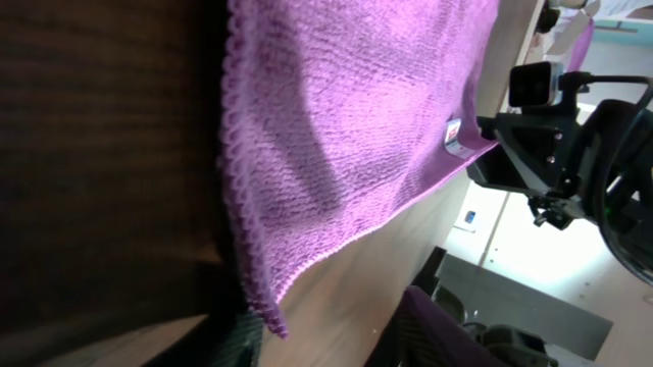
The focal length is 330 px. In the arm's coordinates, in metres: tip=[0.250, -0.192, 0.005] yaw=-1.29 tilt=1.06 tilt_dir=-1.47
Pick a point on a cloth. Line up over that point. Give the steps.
Cloth: pixel (352, 71)
Spot straight below the gripper: (294, 285)
Gap right in the image ~ 0.036 m
Gap up in the image ~ 0.054 m
Image right, in the arm's axes = (cos(yaw), sin(yaw)) = (cos(-1.29), sin(-1.29)) = (0.277, -0.961)
Image up, in the arm's axes = (-sin(yaw), cos(yaw)) = (0.961, 0.277)
Move = gap right * image right + gap up * image up = 0.036 * (0.277, -0.961) + 0.054 * (0.961, 0.277) = (0.062, -0.020) m
Target = tip + move = (0.250, -0.192) + (0.062, -0.020) = (0.312, -0.212) m
Length of the move = sqrt(0.062**2 + (-0.020)**2) = 0.065 m
Lined up to begin with (within 0.02 m)? 0.065 >= 0.02, so no
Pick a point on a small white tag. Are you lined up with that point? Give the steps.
Small white tag: pixel (454, 148)
Spot straight below the gripper: (294, 285)
Gap right in the image ~ 0.194 m
Gap up in the image ~ -0.041 m (measured parallel to the ground, though from here the point appears above the landing spot)
Image right, in the arm's axes = (cos(yaw), sin(yaw)) = (cos(-1.29), sin(-1.29)) = (0.277, -0.961)
Image up, in the arm's axes = (-sin(yaw), cos(yaw)) = (0.961, 0.277)
Move = gap right * image right + gap up * image up = 0.194 * (0.277, -0.961) + (-0.041) * (0.961, 0.277) = (0.014, -0.198) m
Target = tip + move = (0.250, -0.192) + (0.014, -0.198) = (0.264, -0.390) m
Length of the move = sqrt(0.014**2 + (-0.198)**2) = 0.198 m
Lined up (within 0.02 m)? 0.198 >= 0.02, so no
